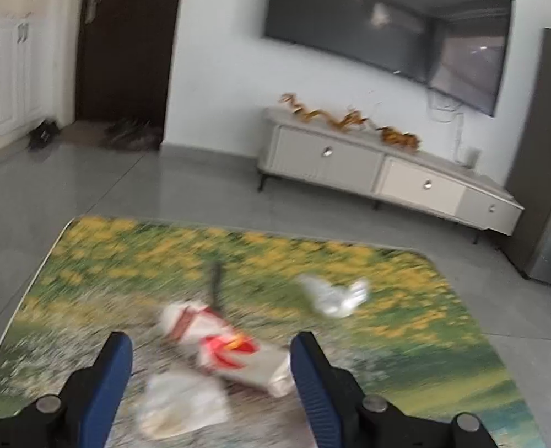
Measure the straight-line distance from the crumpled pale wrapper located at 181,403 to the red-and-white snack packet located at 226,346.
A) 12.3 cm B) 6.6 cm C) 1.9 cm D) 3.5 cm
B
Measure how much further back the flower-print table located at 410,352 is relative to the red-and-white snack packet located at 226,346.
A) 12.8 cm B) 7.2 cm
B
In terms of depth, which comes first from the camera: pixel 158,97 or the crumpled pale wrapper located at 181,403?
A) the crumpled pale wrapper located at 181,403 B) pixel 158,97
A
